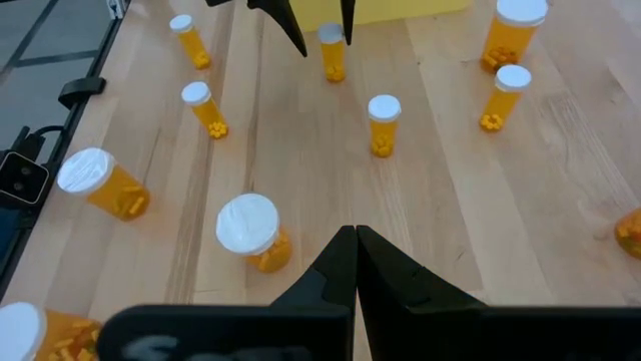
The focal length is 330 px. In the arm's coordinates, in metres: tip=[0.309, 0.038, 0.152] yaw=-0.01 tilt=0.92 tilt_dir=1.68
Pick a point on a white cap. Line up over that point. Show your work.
White cap: pixel (247, 216)
Going straight down, the gripper lands at: (369, 314)
Gap right in the picture ≈ -0.080 m
Gap up in the picture ≈ 0.056 m
Picture right, in the arm's axes = (cos(yaw), sin(yaw)) = (cos(-0.01), sin(-0.01)) = (1.000, -0.010)
Picture up, in the arm's axes = (-sin(yaw), cos(yaw)) = (0.010, 1.000)
Move = gap right × picture right + gap up × picture up = -0.080 × (1.000, -0.010) + 0.056 × (0.010, 1.000) = (-0.079, 0.057) m
Goal = tip + move = (0.309, 0.038) + (-0.079, 0.057) = (0.230, 0.095) m
Length of the move = √((-0.079)² + 0.057²) = 0.097 m
Already lined up (within 0.02 m)? 0.097 ≥ 0.02, so no
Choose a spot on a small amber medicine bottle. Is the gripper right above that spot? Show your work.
Small amber medicine bottle: pixel (519, 15)
Going straight down, the gripper lands at: (369, 314)
Gap right in the picture ≈ 0.157 m
Gap up in the picture ≈ 0.244 m
Picture right, in the arm's axes = (cos(yaw), sin(yaw)) = (cos(-0.01), sin(-0.01)) = (1.000, -0.010)
Picture up, in the arm's axes = (-sin(yaw), cos(yaw)) = (0.010, 1.000)
Move = gap right × picture right + gap up × picture up = 0.157 × (1.000, -0.010) + 0.244 × (0.010, 1.000) = (0.159, 0.242) m
Goal = tip + move = (0.309, 0.038) + (0.159, 0.242) = (0.468, 0.280) m
Length of the move = √(0.159² + 0.242²) = 0.290 m
Lined up (within 0.02 m)? 0.290 ≥ 0.02, so no
